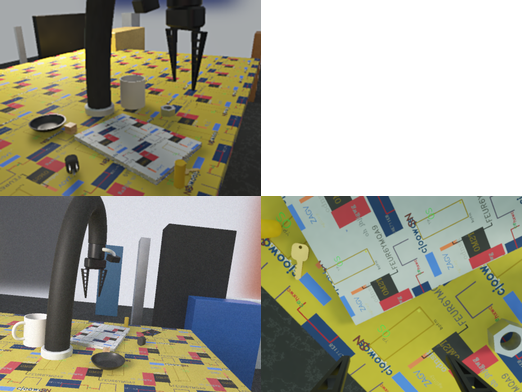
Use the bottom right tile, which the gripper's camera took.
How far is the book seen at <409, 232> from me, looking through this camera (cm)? The depth is 27.0 cm.
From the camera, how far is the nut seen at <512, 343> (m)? About 0.309 m from the camera.
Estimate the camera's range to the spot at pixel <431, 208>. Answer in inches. About 10.4 in from the camera.
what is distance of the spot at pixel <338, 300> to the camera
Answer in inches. It's roughly 11.8 in from the lens.
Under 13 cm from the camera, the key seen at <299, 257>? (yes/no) no
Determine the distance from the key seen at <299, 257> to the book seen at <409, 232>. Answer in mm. Close to 129 mm.
